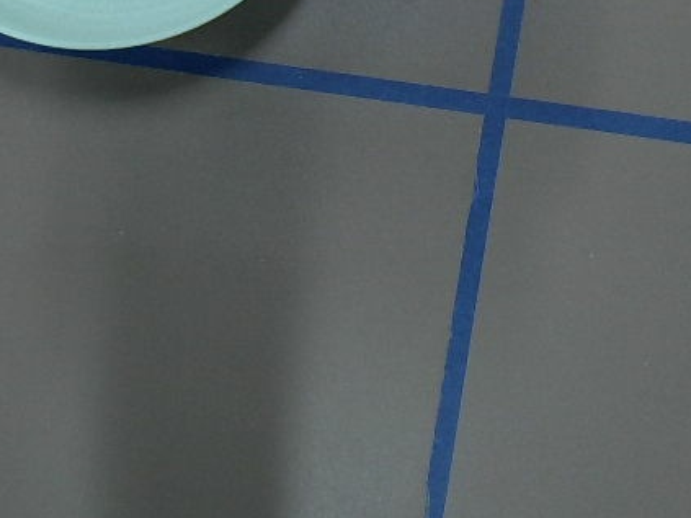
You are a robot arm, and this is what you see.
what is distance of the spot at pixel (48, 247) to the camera 35.9 centimetres
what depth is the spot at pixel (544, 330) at 35.8 centimetres
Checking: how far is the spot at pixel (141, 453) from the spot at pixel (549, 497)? 19.5 centimetres
